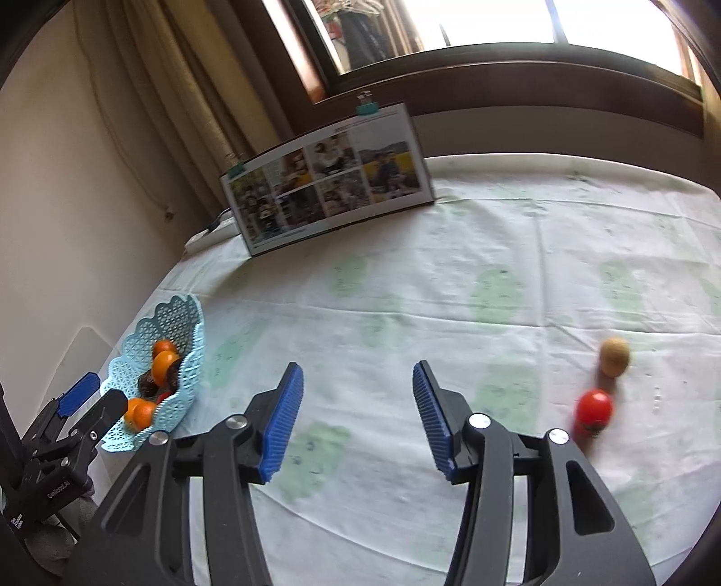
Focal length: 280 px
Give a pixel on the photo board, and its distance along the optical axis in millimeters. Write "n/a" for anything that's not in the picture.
(x=329, y=180), 352 mm

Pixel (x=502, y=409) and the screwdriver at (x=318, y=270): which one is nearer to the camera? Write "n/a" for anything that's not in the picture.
n/a

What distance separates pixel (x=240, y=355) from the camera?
269 mm

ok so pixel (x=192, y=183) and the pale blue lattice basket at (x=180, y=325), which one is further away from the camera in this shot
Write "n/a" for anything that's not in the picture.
pixel (x=192, y=183)

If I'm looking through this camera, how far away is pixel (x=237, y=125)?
654 mm

